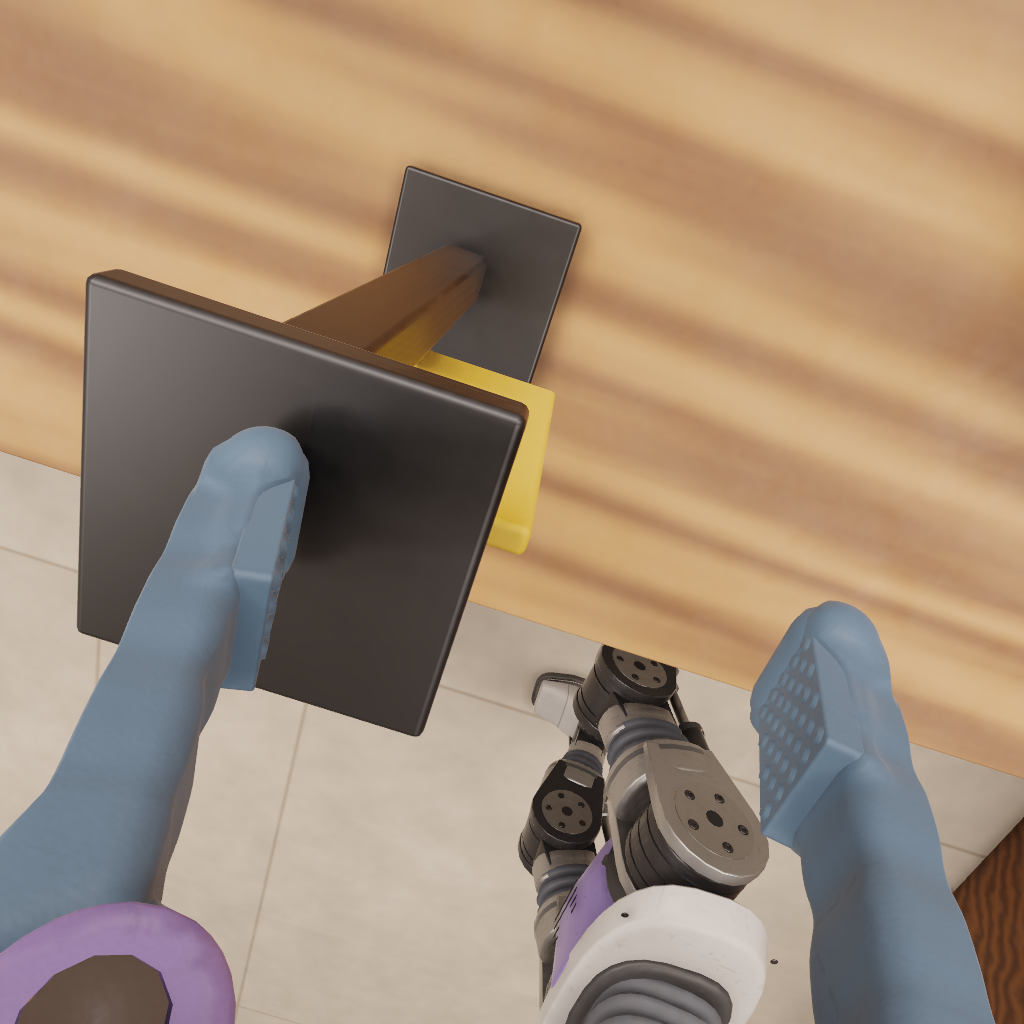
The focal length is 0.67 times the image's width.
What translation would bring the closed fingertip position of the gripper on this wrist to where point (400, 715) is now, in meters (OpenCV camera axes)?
(-0.031, 0.032, 0.019)

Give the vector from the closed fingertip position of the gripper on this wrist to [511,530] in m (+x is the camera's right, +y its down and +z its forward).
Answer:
(-0.006, -0.009, 0.031)

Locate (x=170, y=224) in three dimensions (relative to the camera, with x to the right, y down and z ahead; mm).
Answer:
(-160, -135, 329)

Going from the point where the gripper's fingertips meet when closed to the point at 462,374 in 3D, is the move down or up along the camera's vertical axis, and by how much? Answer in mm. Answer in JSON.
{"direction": "up", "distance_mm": 63}

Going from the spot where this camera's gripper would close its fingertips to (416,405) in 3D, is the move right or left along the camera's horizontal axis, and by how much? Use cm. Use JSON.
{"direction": "left", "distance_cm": 2.3}

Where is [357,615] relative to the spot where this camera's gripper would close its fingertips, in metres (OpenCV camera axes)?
(-0.038, 0.008, 0.009)

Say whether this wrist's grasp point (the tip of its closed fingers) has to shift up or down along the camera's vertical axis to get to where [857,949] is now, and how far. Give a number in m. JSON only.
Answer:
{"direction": "down", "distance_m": 0.036}

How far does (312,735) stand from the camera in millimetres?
1694

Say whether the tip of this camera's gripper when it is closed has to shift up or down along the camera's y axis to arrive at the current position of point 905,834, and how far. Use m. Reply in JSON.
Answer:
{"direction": "down", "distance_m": 0.028}

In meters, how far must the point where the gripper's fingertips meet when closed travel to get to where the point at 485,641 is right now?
1.412

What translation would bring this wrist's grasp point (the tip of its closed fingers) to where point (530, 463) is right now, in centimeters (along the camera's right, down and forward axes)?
(-0.1, -2.7, 6.6)

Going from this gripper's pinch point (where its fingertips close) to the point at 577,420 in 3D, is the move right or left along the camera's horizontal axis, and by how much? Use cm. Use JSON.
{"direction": "right", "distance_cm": 2.7}

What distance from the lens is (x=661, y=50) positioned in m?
0.280

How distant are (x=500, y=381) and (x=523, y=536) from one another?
0.110m

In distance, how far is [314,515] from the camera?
0.135 meters

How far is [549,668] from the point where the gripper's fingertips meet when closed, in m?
1.439

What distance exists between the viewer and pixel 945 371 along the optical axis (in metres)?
0.321

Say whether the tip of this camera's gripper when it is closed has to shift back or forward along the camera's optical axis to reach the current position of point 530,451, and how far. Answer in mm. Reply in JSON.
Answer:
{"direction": "forward", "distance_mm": 74}
